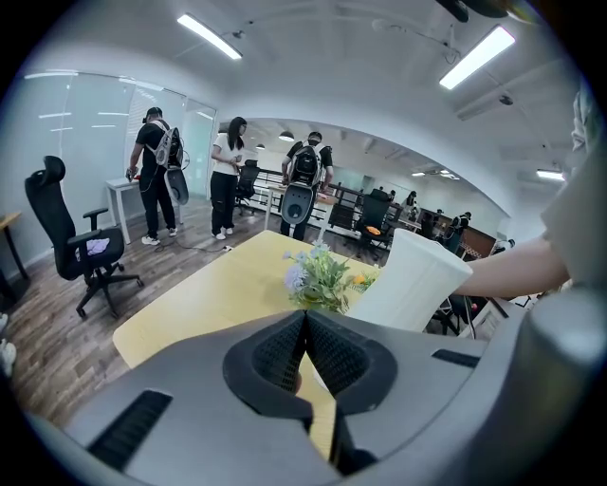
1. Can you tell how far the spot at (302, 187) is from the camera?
5.1 feet.
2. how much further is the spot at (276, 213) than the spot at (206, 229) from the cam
4.2 feet.
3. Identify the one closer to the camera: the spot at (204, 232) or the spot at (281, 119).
The spot at (204, 232).
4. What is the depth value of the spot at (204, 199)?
11.3 feet.
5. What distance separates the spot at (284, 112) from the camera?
8.6 feet.
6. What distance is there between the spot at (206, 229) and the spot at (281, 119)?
9.4 feet.
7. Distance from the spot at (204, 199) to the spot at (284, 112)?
10.0 feet.
